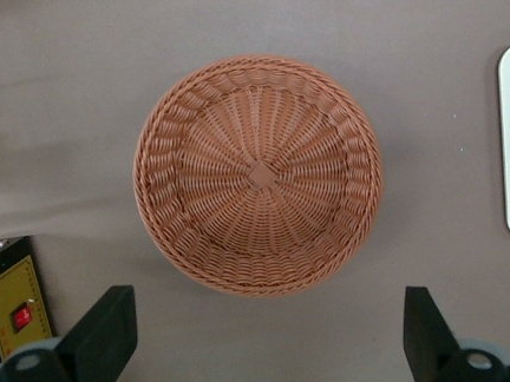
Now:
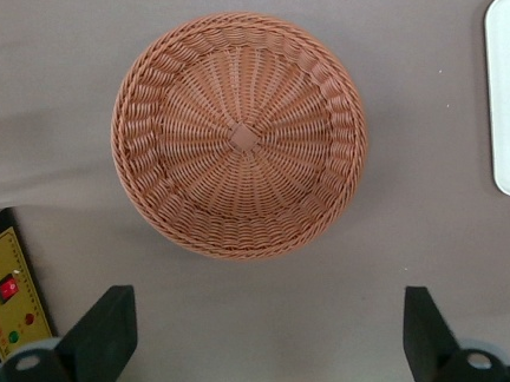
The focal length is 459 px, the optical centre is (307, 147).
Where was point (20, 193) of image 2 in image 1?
[40, 222]
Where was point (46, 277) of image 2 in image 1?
[59, 307]
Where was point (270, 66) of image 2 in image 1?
[290, 106]
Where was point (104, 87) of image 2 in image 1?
[128, 122]
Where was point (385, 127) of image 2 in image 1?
[400, 169]
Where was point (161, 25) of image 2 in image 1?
[186, 64]
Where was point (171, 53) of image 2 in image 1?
[196, 92]
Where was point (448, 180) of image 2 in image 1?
[460, 223]
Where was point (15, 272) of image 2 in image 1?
[30, 301]
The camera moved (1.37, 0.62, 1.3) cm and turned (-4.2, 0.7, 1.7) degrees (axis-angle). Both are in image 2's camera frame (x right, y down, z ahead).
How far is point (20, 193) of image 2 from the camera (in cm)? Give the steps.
Same point in image 1: (40, 222)
Lens distortion: small
With the camera's turn undone = (40, 222) rotated by (4.2, -0.7, -1.7) degrees = (37, 196)
Disparity in x = 37 - 20 = 17 px
Pixels from centre = 37 - 307 = -270 px
Depth = (focal length × move right - pixels from centre × move ahead) / disparity = (459 × 1.37 - (-270) × 1.3) / 17 = (628.83 - (-351)) / 17 = 979.83 / 17 = 57.6 cm
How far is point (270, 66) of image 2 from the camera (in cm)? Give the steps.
Same point in image 1: (290, 106)
Lens distortion: small
With the camera's turn undone = (290, 106) rotated by (4.2, -0.7, -1.7) degrees = (282, 72)
Disparity in x = 282 - 270 = 12 px
Pixels from centre = 282 - 307 = -25 px
Depth = (focal length × move right - pixels from centre × move ahead) / disparity = (459 × 1.37 - (-25) × 1.3) / 12 = (628.83 - (-32.5)) / 12 = 661.33 / 12 = 55.1 cm
